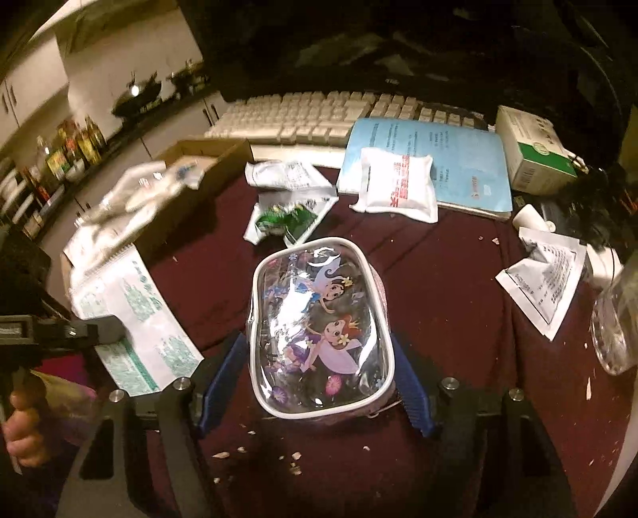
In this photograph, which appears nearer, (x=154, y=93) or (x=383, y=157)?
(x=383, y=157)

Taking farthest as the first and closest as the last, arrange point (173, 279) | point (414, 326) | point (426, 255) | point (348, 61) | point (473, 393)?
point (348, 61) > point (173, 279) > point (426, 255) > point (414, 326) > point (473, 393)

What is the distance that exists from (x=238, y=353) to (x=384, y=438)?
0.086m

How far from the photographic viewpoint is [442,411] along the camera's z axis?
0.061m

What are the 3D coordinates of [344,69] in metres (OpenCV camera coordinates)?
(0.041, -0.287, 0.265)

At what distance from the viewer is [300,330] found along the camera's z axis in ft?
0.379

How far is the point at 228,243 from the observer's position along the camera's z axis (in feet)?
0.688

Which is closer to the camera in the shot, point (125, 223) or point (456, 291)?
point (456, 291)

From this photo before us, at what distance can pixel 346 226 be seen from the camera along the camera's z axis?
196 millimetres

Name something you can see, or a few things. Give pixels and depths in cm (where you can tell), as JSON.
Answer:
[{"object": "green-printed packet", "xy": [287, 219], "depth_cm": 18.5}, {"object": "blue folder", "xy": [458, 159], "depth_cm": 19.1}, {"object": "clear glass container", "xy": [614, 330]}, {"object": "maroon cloth", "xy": [438, 287], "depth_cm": 15.0}, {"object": "green-white carton", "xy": [534, 151]}, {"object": "paper sachet", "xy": [546, 279]}]

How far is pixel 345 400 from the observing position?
0.303 ft

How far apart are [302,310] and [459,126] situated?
260mm

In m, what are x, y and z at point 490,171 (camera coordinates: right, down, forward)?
(0.165, -0.093, 0.177)

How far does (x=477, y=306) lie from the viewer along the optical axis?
13.6 cm

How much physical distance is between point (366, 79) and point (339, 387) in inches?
14.48

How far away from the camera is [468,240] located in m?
0.168

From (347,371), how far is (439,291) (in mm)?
89

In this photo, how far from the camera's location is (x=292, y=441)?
0.109m
